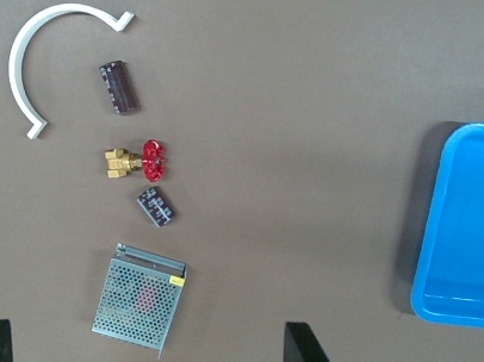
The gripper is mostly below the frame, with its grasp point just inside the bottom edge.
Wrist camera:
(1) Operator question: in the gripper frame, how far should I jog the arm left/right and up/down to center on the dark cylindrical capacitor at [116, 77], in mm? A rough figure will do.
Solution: 64 to the left; 142 up
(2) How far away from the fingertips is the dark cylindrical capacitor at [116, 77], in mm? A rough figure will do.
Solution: 439
